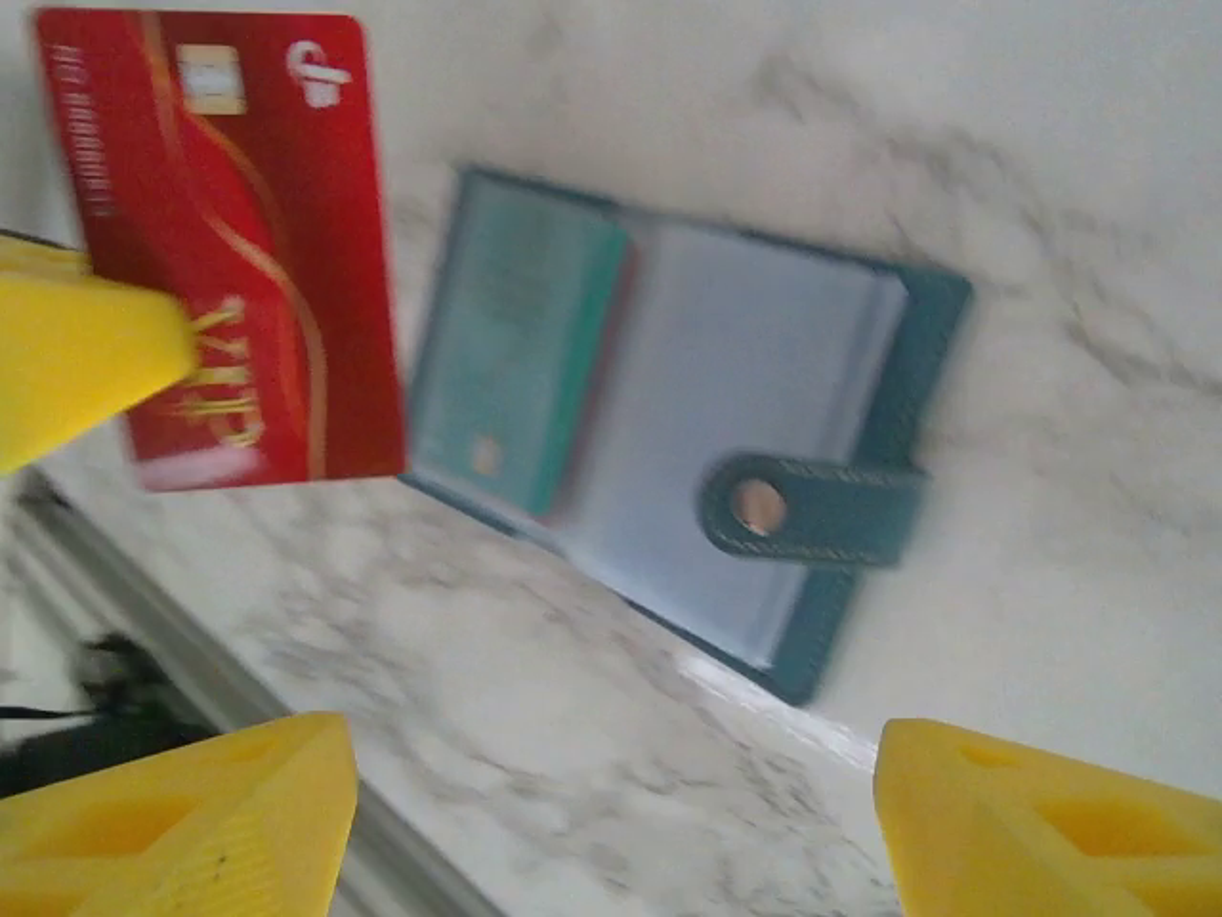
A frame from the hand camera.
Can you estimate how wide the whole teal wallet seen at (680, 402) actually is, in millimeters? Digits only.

98

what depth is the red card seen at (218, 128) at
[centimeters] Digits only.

13

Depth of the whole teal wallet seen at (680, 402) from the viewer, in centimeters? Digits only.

19

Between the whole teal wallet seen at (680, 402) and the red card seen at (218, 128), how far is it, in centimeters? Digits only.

11

